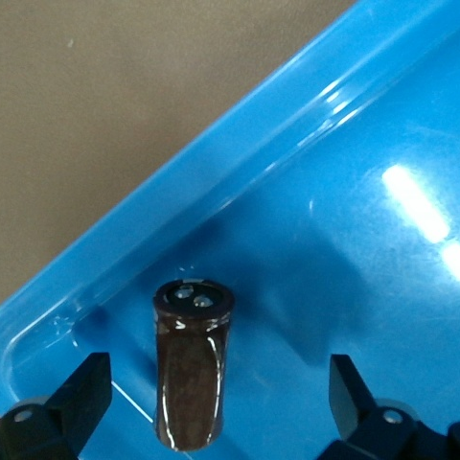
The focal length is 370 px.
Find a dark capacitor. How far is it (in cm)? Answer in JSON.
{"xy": [191, 363], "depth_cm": 12.9}
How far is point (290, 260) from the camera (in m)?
0.143
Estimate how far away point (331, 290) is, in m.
0.146
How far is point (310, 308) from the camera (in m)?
0.149
